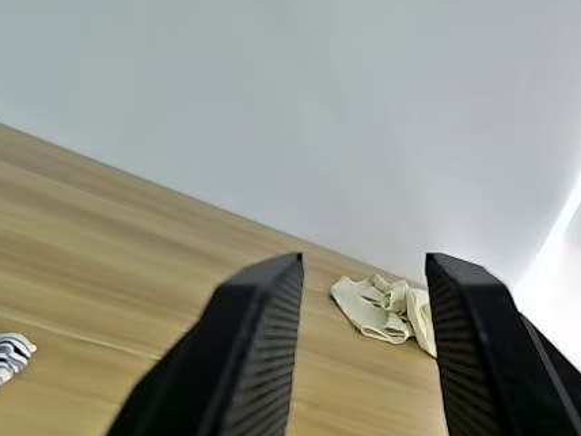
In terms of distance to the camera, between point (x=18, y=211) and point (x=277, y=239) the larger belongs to point (x=277, y=239).
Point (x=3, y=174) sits 53.7 cm from the camera.
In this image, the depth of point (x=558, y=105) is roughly 76.7 cm.
